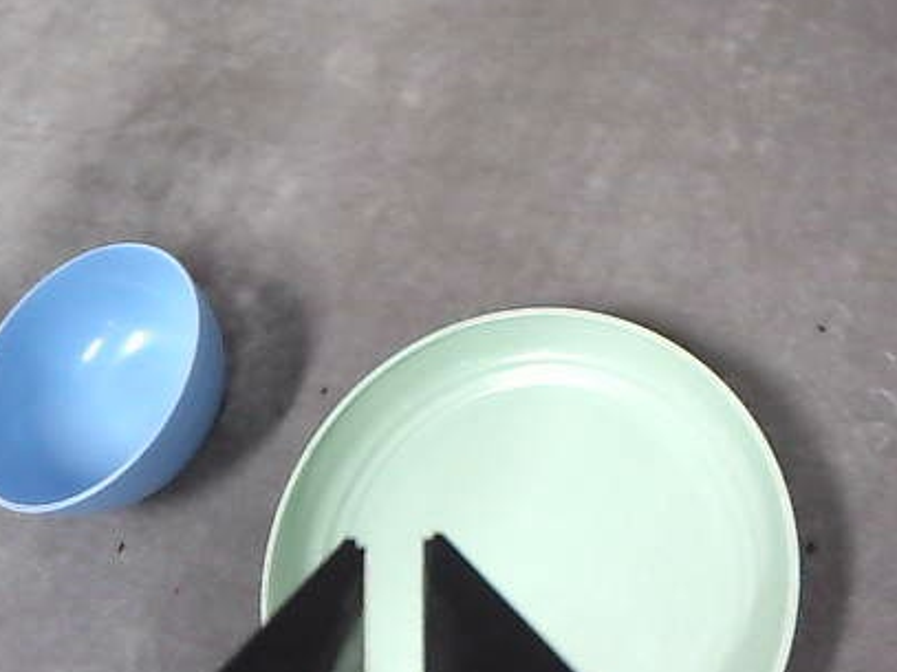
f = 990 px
the green plate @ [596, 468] lateral offset from the gripper axis (cm) = right by 8
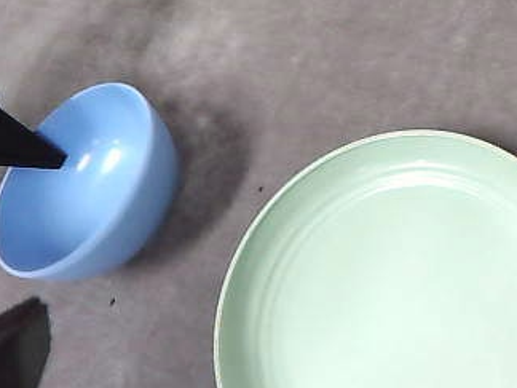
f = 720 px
the blue bowl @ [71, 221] lateral offset from the gripper axis (cm) = left by 16
